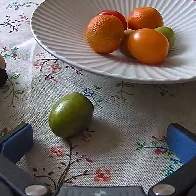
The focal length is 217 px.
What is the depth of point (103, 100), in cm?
17.7
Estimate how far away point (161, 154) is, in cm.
13.7
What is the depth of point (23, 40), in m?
0.24
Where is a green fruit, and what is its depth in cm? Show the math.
Pixel: (71, 114)
Endpoints: (53, 132), (87, 98)
Size in the image = sqrt((87 - 53)^2 + (132 - 98)^2) = 48 px
Physical size ≈ 3.3 cm
Distance from the camera = focal length * physical size / size in the image = 217 * 3.3 / 48 = 14.9 cm
